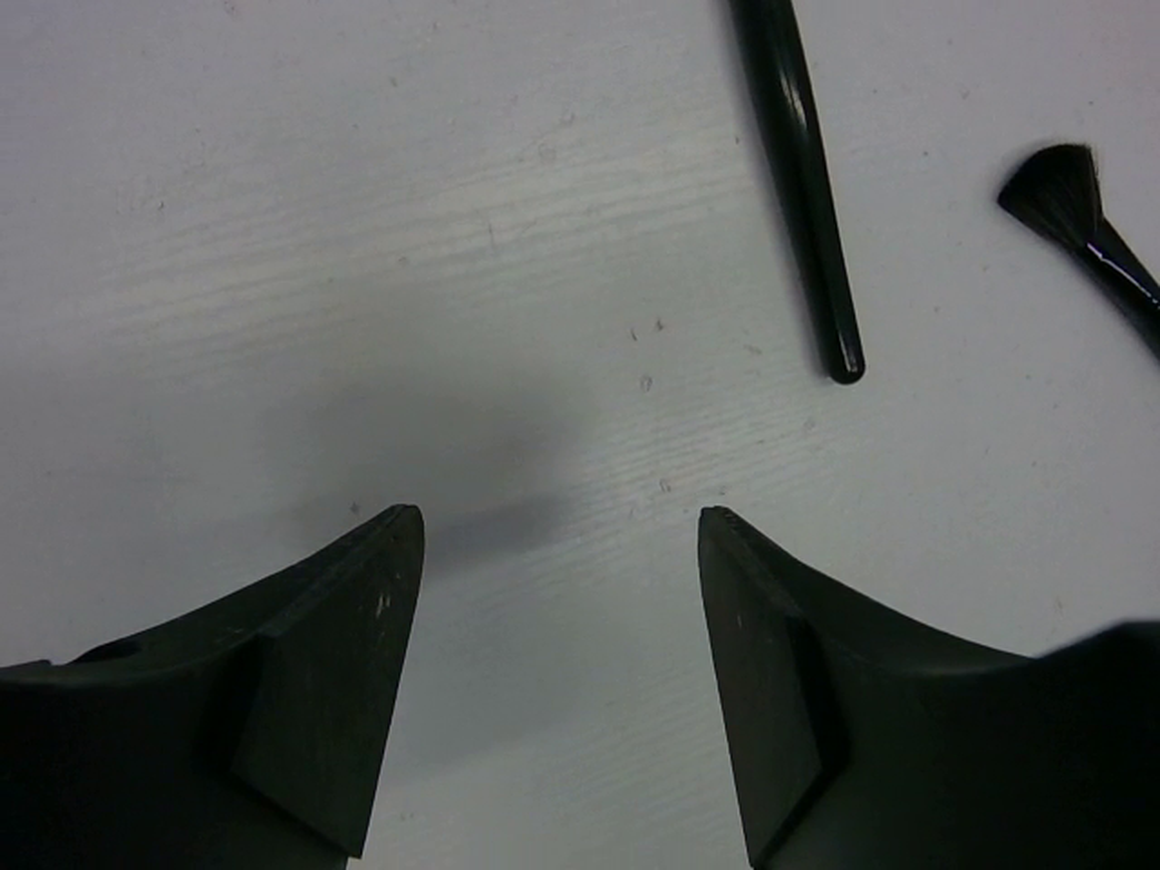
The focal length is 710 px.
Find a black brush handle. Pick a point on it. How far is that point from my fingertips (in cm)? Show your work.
Where the fingertips would meet: pixel (556, 522), depth ≈ 14.9 cm
Black brush handle: pixel (780, 89), depth ≈ 18.3 cm
Ahead = object depth - fingertip depth = 18.3 - 14.9 = 3.4 cm
Right of the fingertips ≈ 5.7 cm
Down from the fingertips ≈ -10.9 cm
Total distance = √(ahead² + right² + down²) = √(3.4² + 5.7² + (-10.9)²) = 12.8 cm
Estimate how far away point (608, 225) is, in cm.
18.6
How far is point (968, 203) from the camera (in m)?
0.213
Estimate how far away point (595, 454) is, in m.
0.197
